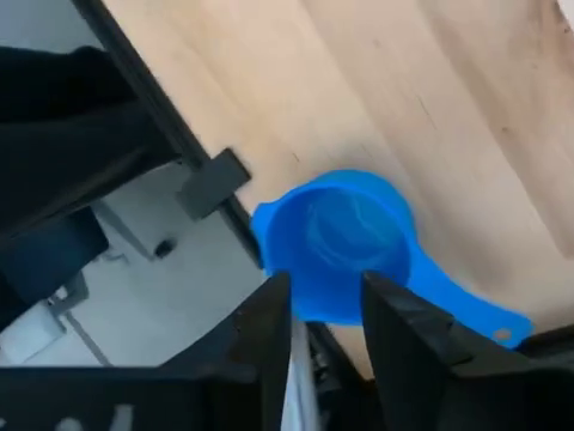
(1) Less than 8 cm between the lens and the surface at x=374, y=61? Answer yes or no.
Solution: no
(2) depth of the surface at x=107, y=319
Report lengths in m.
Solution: roughly 1.726 m
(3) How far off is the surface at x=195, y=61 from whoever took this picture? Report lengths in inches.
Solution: roughly 9.4 in
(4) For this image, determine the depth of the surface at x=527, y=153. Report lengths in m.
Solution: roughly 0.185 m
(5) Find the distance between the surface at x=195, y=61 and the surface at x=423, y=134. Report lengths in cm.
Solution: roughly 14.1 cm
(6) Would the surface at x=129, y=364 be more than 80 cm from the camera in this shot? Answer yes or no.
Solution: yes
